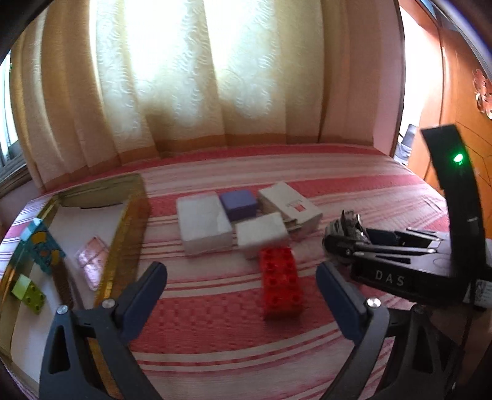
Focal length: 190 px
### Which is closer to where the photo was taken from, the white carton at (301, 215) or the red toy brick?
red toy brick

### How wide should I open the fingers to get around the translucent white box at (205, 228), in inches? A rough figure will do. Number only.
2

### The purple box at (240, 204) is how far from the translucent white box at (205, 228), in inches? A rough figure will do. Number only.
2

